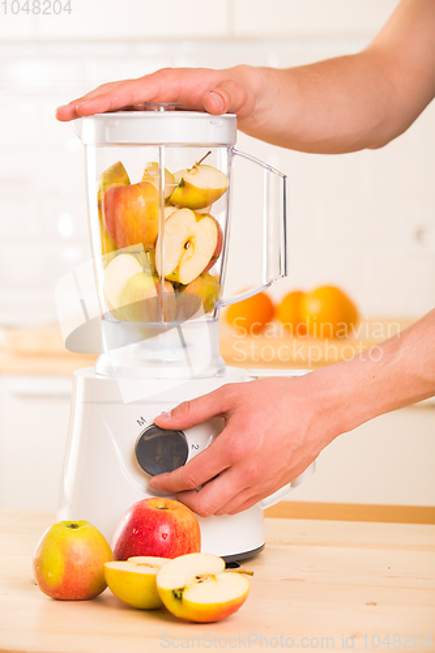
Operator: Camera distance of the point at column 369, row 210? Answer in mm. A rough figure will do. Spell it out.
Robot: Two thousand one hundred eighty-nine millimetres
Operator: When you look at this photo, can you tell me which of the two, the apple slice located at column 201, row 588 or the white blender, is positioned farther away from the camera that took it?
Robot: The white blender
Operator: The red apple located at column 157, row 530 vs the orange fruit located at column 328, row 312, which is nearer the lens?
Robot: The red apple
Operator: I need the depth offset of the point at column 363, row 76 relative to the point at column 272, row 235, please. Answer in mm. A rough figure will do. Spell it out.
Robot: Two hundred thirty-eight millimetres
Operator: the depth at the blender lid? Answer in mm. A rough figure will do. Spell it out.
Robot: Nine hundred eighty-seven millimetres
Operator: Tell me the distance between the camera and the point at column 28, row 470. Answer in mm. A rough figure will do. Spell it out.
Robot: One thousand eight hundred eighty-eight millimetres
Operator: how far away is the blender lid located at column 157, row 128 from the white blender located at column 158, row 308
Answer in mm. A rough figure will do. Spell it out.
Robot: One hundred forty-eight millimetres
